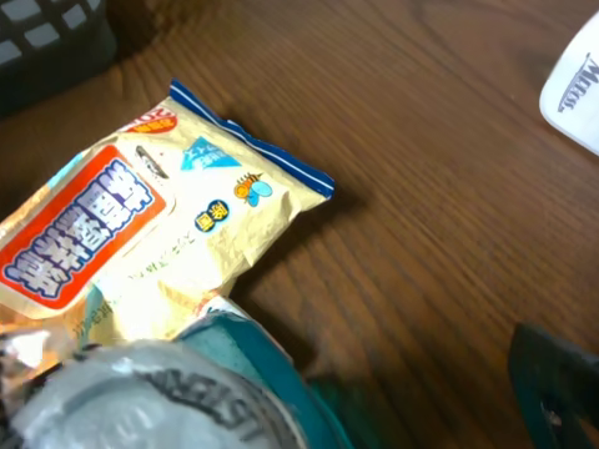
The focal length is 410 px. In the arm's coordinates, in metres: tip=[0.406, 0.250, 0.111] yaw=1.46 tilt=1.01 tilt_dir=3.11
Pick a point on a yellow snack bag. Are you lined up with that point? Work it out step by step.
Yellow snack bag: at (131, 242)
Spot straight below the gripper: (326, 429)
Error right in the picture ≈ -0.097 m
Error up in the picture ≈ 0.082 m
Picture right, in the arm's axes = (cos(yaw), sin(yaw)) = (cos(1.46), sin(1.46)) = (0.111, 0.994)
Picture up, in the arm's axes = (-sin(yaw), cos(yaw)) = (-0.994, 0.111)
Move = error right × picture right + error up × picture up = -0.097 × (0.111, 0.994) + 0.082 × (-0.994, 0.111) = (-0.092, -0.087) m
Target = tip + move = (0.406, 0.250) + (-0.092, -0.087) = (0.314, 0.163) m
Distance to move = √((-0.092)² + (-0.087)²) = 0.127 m
Lined up (within 0.02 m)? 0.127 ≥ 0.02, so no
